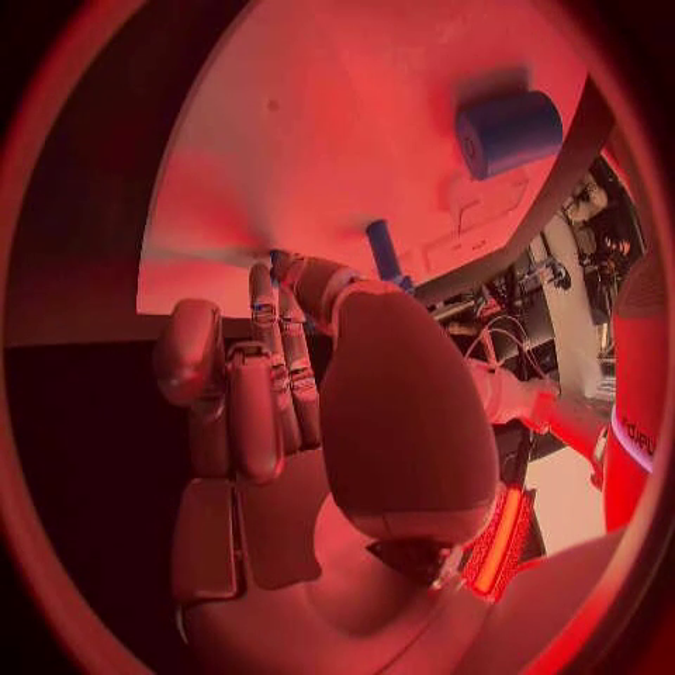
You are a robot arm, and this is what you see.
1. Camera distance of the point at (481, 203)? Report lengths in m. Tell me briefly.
Close to 0.108m.
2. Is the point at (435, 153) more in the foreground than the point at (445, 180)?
Yes
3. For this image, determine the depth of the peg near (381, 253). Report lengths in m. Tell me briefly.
0.123m from the camera.
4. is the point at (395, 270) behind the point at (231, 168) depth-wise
Yes
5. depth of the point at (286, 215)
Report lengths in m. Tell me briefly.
Maybe 0.108m.
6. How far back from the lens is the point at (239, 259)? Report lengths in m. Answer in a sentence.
The depth is 0.126m.
